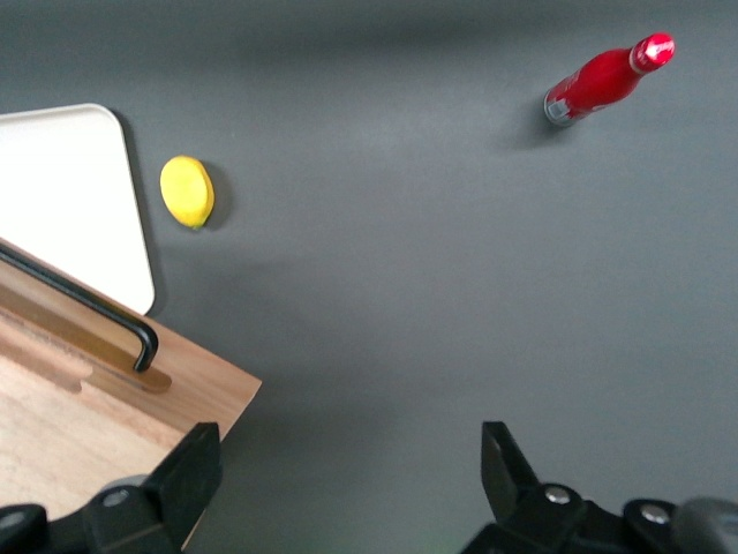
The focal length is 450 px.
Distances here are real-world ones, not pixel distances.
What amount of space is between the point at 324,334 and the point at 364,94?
31.3cm

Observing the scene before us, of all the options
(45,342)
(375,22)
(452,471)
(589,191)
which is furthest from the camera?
(452,471)

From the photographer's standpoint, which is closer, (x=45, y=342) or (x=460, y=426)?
(x=45, y=342)

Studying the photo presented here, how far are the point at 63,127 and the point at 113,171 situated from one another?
0.078m

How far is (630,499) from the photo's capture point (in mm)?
638

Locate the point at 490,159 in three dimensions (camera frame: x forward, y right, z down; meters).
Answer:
(0.573, 0.150, -0.152)

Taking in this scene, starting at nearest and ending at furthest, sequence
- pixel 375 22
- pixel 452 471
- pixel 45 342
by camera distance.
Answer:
pixel 45 342, pixel 375 22, pixel 452 471

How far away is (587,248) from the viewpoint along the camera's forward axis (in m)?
0.591

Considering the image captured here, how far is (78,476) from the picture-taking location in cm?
37.9

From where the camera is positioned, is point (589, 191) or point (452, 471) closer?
point (589, 191)

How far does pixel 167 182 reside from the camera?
20.57 inches

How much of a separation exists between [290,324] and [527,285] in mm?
321

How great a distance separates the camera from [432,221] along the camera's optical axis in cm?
58.0

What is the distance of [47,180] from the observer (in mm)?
552

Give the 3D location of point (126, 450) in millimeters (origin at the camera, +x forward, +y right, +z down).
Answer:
(376, -212, 148)

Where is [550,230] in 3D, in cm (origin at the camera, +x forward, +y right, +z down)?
(58.7, 23.3, -6.2)

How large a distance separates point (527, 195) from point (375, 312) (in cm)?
25.1

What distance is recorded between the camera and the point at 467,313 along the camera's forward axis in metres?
0.596

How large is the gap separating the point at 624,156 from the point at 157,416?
606mm

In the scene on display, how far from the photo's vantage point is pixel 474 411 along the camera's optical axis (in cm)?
61.3

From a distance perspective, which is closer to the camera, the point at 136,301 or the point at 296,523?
the point at 136,301

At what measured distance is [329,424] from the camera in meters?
0.608

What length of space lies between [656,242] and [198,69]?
636 millimetres
